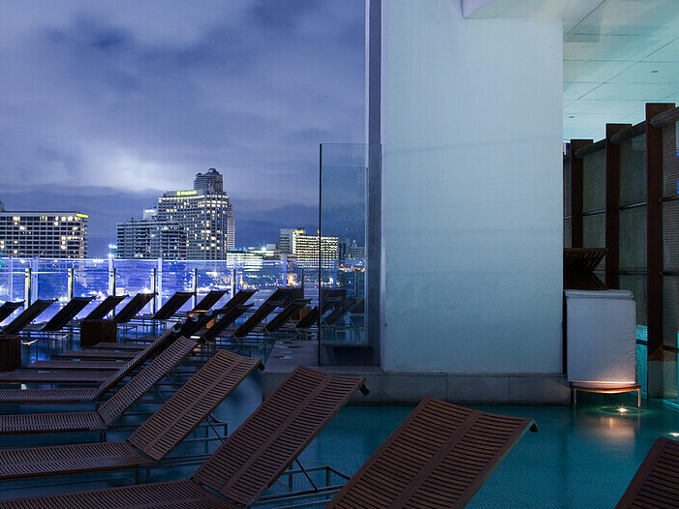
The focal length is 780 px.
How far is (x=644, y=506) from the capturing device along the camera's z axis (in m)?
2.68

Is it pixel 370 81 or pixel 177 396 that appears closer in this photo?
pixel 177 396

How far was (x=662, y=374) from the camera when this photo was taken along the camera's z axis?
7.88m

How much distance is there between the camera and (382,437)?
5961mm

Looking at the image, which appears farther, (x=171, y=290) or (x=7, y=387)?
(x=171, y=290)

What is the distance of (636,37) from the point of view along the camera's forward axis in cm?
821

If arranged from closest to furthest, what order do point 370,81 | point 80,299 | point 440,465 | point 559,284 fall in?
point 440,465 < point 559,284 < point 370,81 < point 80,299

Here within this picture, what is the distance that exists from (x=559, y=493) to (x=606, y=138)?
5.50 meters

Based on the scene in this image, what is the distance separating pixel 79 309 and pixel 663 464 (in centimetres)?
1000

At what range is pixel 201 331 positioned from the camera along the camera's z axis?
11.6 meters

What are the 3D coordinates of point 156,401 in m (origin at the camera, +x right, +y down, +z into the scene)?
(-1.62, 1.30, 6.82)

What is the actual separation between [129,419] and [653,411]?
4724mm

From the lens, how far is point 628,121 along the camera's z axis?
13.0 metres

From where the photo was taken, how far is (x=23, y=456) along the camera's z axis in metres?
4.35

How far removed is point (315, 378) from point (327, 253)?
331cm

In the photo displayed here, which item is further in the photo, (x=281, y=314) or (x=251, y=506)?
(x=281, y=314)

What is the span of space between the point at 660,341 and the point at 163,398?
16.1ft

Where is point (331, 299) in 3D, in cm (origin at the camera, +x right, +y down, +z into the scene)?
(-8, 45, 786)

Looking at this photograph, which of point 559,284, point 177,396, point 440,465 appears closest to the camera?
point 440,465

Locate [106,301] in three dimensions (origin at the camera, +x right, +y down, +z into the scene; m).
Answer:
(-3.66, 0.74, 12.00)

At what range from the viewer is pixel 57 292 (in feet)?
48.6

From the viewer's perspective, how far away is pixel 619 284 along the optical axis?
901 cm

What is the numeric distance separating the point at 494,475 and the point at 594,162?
5.94 meters
